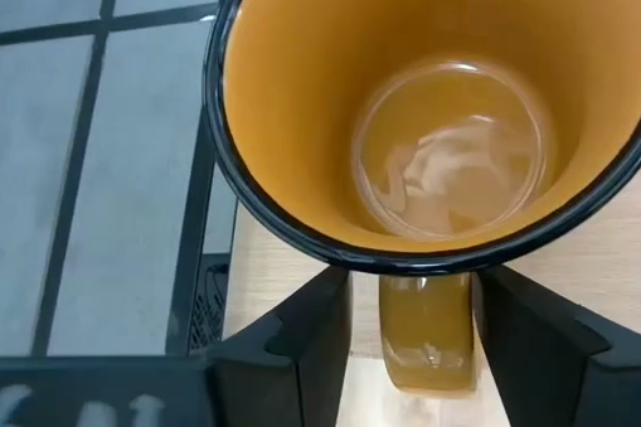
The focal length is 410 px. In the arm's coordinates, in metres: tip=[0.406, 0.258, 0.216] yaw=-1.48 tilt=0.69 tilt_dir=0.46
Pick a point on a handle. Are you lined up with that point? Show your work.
Handle: at (430, 339)
Spot straight below the gripper: (409, 275)
Offset right in the image ~ 0.006 m
Offset up in the image ~ -0.017 m
Image right, in the arm's axes = (cos(yaw), sin(yaw)) = (cos(-1.48), sin(-1.48)) = (0.091, -0.996)
Image up, in the arm's axes = (-sin(yaw), cos(yaw)) = (0.996, 0.091)
Move = offset right * image right + offset up * image up = 0.006 * (0.091, -0.996) + (-0.017) * (0.996, 0.091) = (-0.016, -0.008) m
Goal = tip + move = (0.406, 0.258) + (-0.016, -0.008) = (0.390, 0.250) m
Distance to move = sqrt((-0.016)**2 + (-0.008)**2) = 0.018 m
Lined up (within 0.02 m)? 0.018 < 0.02, so yes
